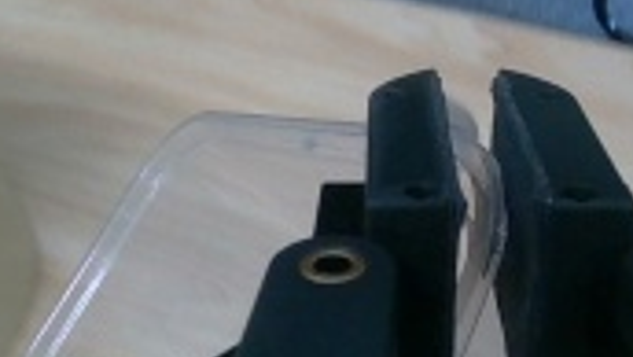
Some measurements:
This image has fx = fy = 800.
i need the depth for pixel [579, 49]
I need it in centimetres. It's roughly 37.6 centimetres from the lens.
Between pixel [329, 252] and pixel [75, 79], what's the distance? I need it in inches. ~13.7 inches
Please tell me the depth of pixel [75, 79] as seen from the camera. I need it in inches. About 15.6 inches from the camera.
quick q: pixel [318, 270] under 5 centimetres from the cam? no
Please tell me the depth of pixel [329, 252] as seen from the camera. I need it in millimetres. 75 millimetres.
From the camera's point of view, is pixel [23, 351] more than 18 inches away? no
